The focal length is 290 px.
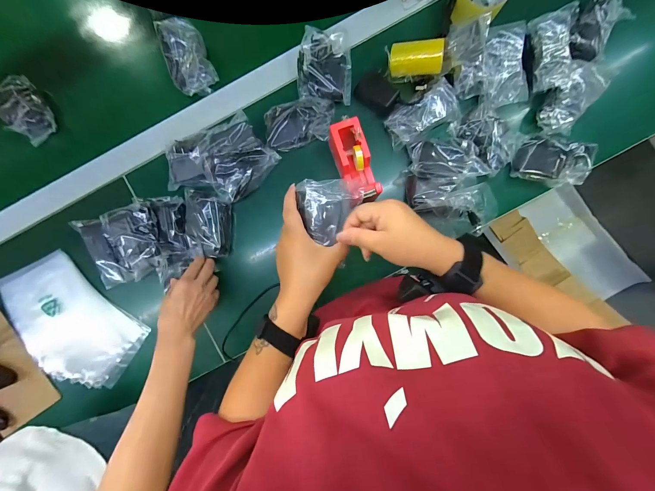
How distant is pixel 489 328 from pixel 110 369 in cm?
65.0

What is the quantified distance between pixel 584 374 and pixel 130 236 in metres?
0.582

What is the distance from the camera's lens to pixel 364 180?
490 mm

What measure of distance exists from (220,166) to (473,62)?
451 mm

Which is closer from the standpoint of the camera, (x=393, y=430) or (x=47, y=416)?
(x=393, y=430)

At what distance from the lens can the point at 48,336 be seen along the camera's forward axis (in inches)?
21.24

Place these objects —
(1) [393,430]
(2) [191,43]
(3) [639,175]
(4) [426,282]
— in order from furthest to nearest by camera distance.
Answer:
(3) [639,175], (2) [191,43], (4) [426,282], (1) [393,430]

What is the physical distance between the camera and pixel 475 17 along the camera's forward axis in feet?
1.547

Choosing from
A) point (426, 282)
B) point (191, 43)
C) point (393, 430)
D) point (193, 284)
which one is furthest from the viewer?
point (191, 43)

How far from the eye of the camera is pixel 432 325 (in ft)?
0.723

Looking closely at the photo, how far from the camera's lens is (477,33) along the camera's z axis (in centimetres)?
46.1

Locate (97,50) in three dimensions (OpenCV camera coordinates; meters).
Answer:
(-0.650, -0.553, 0.806)

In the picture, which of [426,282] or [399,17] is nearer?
[426,282]

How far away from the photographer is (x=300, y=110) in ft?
1.561

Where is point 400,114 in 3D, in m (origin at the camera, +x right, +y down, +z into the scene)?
(0.126, -0.227, 0.493)

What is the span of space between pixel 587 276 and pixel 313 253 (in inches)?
40.66

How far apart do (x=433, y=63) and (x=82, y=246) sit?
26.56 inches

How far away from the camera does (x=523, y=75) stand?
1.626ft

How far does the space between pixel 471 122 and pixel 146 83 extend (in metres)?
0.993

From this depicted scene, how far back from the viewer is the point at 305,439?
18.5 centimetres

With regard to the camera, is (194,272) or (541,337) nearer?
(541,337)

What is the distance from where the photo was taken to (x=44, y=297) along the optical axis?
1.769 feet

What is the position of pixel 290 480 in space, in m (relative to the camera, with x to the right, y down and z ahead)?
(-0.023, 0.143, 0.173)
